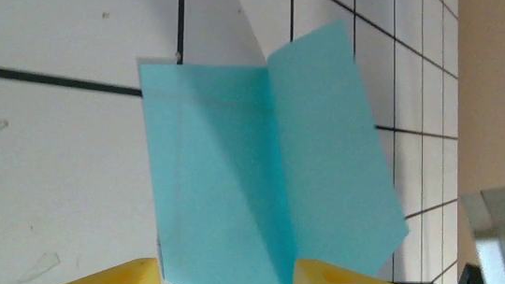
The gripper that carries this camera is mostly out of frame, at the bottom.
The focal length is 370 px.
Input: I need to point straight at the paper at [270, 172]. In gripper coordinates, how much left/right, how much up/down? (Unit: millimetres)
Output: Right by 31 mm, down by 52 mm
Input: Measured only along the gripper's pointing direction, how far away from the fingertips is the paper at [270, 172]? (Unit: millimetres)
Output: 137 mm
